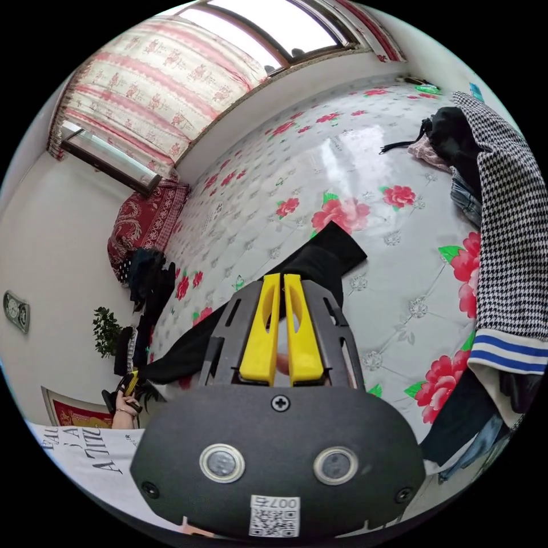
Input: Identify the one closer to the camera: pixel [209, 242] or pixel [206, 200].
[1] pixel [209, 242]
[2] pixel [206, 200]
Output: [1] pixel [209, 242]
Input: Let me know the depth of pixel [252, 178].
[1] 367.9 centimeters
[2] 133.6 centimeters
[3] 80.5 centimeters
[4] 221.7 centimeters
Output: [3] 80.5 centimeters
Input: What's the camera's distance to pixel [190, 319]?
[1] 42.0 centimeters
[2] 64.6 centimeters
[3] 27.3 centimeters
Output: [2] 64.6 centimeters
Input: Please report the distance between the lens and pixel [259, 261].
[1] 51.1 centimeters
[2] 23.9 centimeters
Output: [1] 51.1 centimeters
